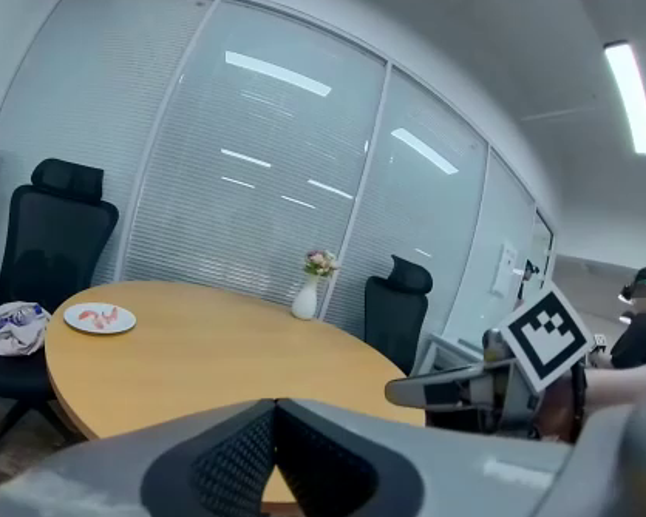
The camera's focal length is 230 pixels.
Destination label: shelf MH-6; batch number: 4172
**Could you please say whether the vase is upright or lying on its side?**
Standing upright

**How far from the camera would you say the plate @ <101, 318> is? Measure in cm. Round it. Answer in JSON.**
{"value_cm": 33}

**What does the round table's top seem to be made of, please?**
The table top seems to be made of wood or a wood-look laminate.

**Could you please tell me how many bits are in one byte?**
Eight bits

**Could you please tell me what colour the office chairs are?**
The office chairs are black.

**Pixel <227, 227> from the plate @ <101, 318>, distance? Measure in cm. Round it. Answer in JSON.**
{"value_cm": 75}

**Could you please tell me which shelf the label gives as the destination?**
The label gives shelf MH-6 as the destination.

